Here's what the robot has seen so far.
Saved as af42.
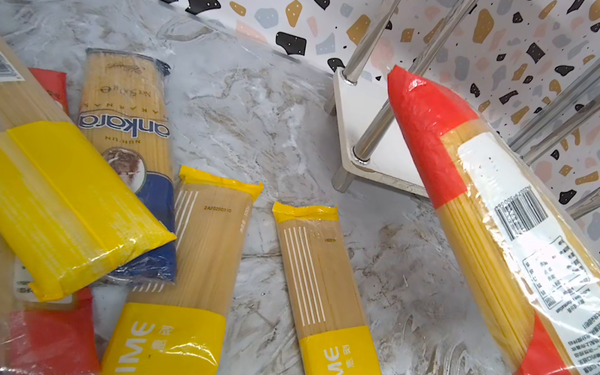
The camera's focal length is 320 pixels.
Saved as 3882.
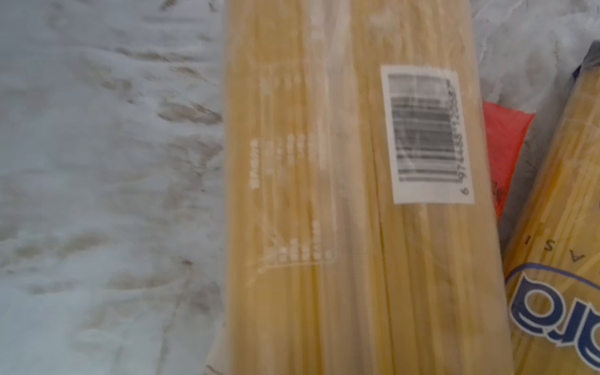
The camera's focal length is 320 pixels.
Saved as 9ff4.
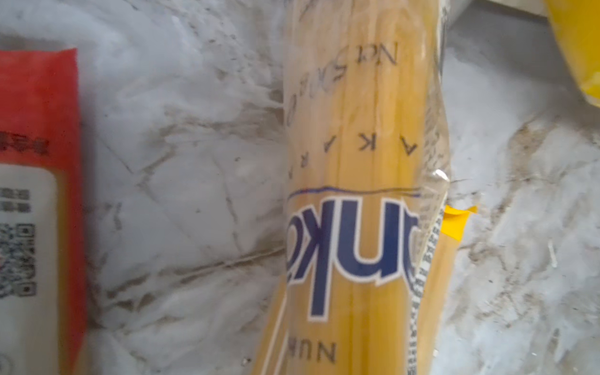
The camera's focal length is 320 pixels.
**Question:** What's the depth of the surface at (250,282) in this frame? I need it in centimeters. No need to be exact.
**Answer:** 15 centimetres.

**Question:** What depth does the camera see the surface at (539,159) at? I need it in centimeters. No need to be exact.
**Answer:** 20 centimetres.

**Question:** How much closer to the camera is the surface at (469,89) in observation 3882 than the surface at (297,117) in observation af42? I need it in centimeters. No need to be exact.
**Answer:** 45 centimetres.

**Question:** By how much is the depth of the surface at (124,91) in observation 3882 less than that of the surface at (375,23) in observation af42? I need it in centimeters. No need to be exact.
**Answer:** 31 centimetres.

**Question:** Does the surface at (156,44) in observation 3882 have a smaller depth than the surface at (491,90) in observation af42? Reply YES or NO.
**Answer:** YES.

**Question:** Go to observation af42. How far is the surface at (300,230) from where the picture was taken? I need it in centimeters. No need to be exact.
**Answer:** 38 centimetres.

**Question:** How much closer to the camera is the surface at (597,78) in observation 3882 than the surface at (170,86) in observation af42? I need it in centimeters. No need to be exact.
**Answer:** 35 centimetres.

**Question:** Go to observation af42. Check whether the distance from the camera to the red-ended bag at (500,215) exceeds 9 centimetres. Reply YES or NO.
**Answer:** YES.

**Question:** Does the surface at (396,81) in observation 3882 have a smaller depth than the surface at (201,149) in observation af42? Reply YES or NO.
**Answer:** YES.

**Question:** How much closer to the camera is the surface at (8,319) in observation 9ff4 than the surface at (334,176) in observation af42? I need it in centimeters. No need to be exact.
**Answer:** 36 centimetres.

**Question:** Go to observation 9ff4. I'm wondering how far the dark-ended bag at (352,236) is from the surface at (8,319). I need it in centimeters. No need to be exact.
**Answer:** 12 centimetres.

